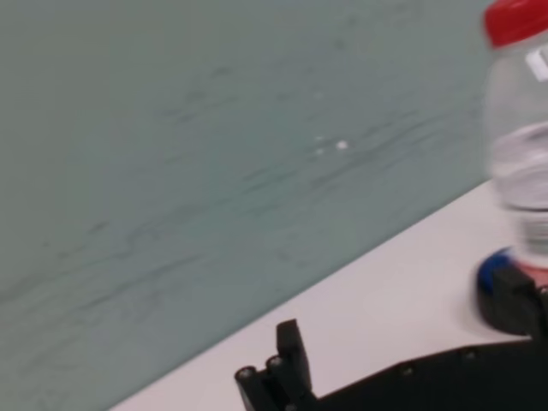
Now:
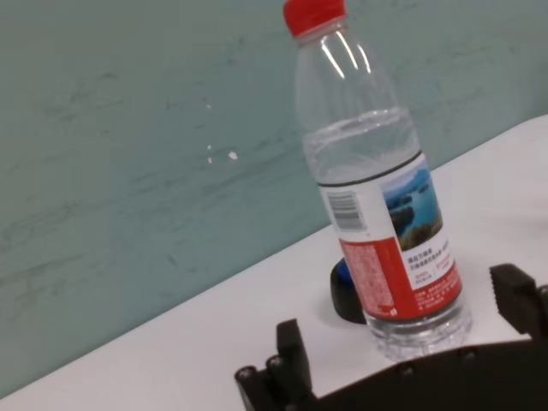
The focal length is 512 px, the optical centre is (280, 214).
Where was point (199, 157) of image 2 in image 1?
[306, 149]
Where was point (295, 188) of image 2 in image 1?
[402, 175]
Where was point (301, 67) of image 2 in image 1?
[496, 80]
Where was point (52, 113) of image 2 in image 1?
[168, 112]
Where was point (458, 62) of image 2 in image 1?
out of view
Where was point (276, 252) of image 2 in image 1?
[382, 241]
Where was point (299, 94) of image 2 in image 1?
[490, 109]
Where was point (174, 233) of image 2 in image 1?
[284, 227]
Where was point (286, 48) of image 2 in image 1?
[396, 26]
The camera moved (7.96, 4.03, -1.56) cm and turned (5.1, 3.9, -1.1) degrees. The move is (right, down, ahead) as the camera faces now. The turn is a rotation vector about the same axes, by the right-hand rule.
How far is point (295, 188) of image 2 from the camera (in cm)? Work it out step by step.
Match in image 1: (402, 175)
Lens distortion: small
With the camera's turn undone = (402, 175) rotated by (-5.1, -3.9, 1.1) degrees = (366, 223)
Parallax in x = 366 - 295 = 71 px
Pixels from centre = 366 - 280 = 86 px
Depth = (focal length * move right - pixels from centre * move ahead) / parallax = (512 * 7.96 - 86 * (-1.56)) / 71 = (4075.52 - (-134.16)) / 71 = 4209.68 / 71 = 59.3 cm
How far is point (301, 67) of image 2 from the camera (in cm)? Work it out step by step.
Match in image 1: (496, 80)
Lens distortion: small
With the camera's turn undone = (496, 80) rotated by (-5.1, -3.9, 1.1) degrees = (454, 134)
Parallax in x = 454 - 301 = 153 px
Pixels from centre = 454 - 280 = 174 px
Depth = (focal length * move right - pixels from centre * move ahead) / parallax = (512 * 7.96 - 174 * (-1.56)) / 153 = (4075.52 - (-271.44)) / 153 = 4346.96 / 153 = 28.4 cm
